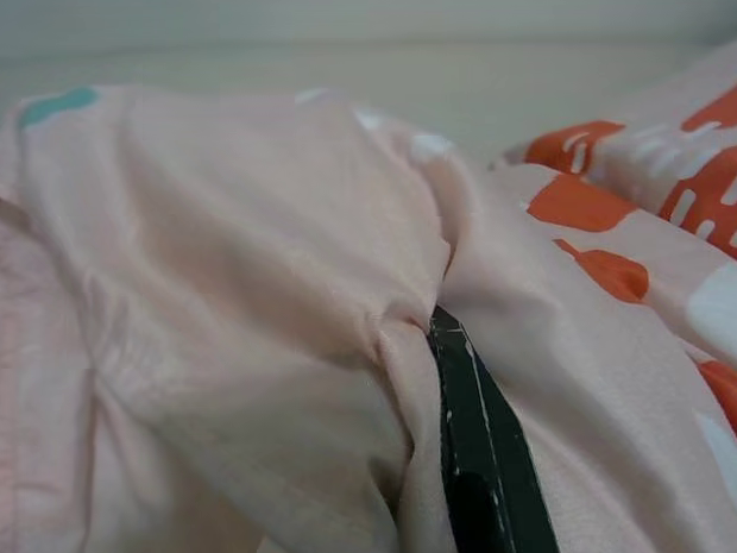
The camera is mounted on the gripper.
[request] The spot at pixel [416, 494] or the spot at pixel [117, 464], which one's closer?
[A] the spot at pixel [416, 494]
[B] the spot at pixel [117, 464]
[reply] [A] the spot at pixel [416, 494]
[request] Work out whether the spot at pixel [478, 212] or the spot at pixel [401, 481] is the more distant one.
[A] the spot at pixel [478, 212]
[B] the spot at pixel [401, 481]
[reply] [A] the spot at pixel [478, 212]
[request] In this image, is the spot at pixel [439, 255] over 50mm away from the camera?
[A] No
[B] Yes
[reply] [B] Yes
